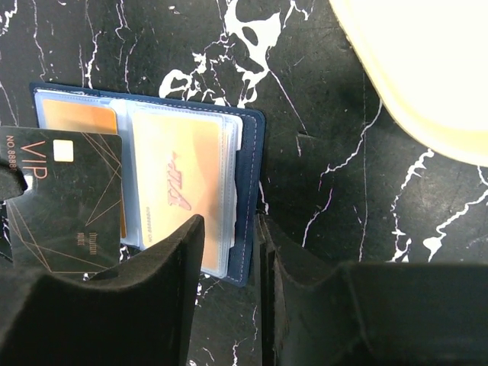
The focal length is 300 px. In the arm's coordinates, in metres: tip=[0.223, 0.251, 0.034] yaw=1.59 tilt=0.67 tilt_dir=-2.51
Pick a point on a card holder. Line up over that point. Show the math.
Card holder: at (238, 145)
Going straight down, the gripper lands at: (240, 208)
Gap right in the image ≈ -0.001 m
Gap up in the image ≈ 0.035 m
Image right, in the arm's axes = (cos(yaw), sin(yaw)) = (cos(1.59), sin(1.59)) = (-0.019, 1.000)
Image up, in the arm's axes = (-sin(yaw), cos(yaw)) = (-1.000, -0.019)
Move = gap right * image right + gap up * image up = -0.001 * (-0.019, 1.000) + 0.035 * (-1.000, -0.019) = (-0.035, -0.002) m
Target = tip + move = (0.223, 0.251) + (-0.035, -0.002) = (0.188, 0.249) m
Distance to move = sqrt((-0.035)^2 + (-0.002)^2) = 0.035 m
Lined up already (within 0.02 m)? 0.035 >= 0.02, so no
